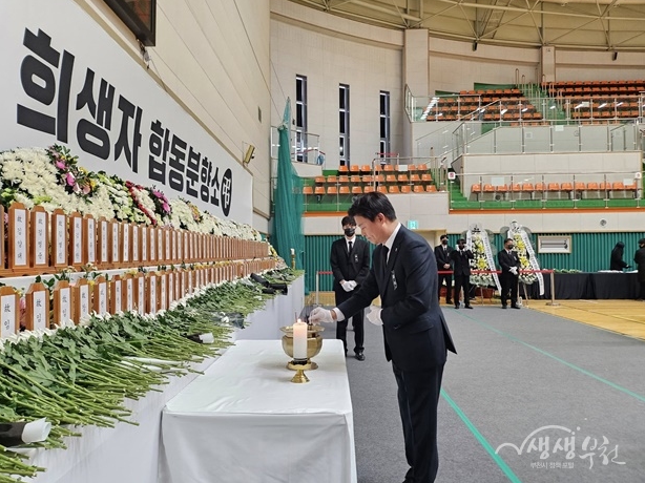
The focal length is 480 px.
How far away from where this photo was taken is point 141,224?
7.77 feet

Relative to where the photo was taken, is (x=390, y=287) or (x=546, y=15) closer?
(x=390, y=287)

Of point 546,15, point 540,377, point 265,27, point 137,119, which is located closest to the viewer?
point 137,119

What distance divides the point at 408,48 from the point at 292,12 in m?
4.48

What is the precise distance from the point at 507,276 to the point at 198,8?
704cm

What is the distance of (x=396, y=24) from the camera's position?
56.7ft

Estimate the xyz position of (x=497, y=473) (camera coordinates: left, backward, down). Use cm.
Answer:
(-84, -234, 111)

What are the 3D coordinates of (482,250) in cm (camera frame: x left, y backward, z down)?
(-358, -1089, 20)

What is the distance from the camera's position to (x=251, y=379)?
5.56 feet

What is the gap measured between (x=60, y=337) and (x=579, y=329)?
6904 millimetres

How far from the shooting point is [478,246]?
10946 millimetres

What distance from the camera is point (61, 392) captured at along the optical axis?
1.01 meters

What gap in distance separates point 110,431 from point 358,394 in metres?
2.75

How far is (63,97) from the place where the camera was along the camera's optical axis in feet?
7.66

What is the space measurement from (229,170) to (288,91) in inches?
371

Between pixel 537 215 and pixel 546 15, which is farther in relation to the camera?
pixel 546 15

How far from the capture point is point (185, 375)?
60.3 inches

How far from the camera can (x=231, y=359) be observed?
2015 millimetres

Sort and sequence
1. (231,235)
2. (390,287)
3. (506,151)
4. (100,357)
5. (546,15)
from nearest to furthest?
(100,357)
(390,287)
(231,235)
(506,151)
(546,15)

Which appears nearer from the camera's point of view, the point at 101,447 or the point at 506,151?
the point at 101,447

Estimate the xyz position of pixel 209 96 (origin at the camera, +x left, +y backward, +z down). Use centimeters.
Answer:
(132, -563, -170)

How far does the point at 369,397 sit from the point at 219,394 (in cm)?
225

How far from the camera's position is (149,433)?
4.27ft
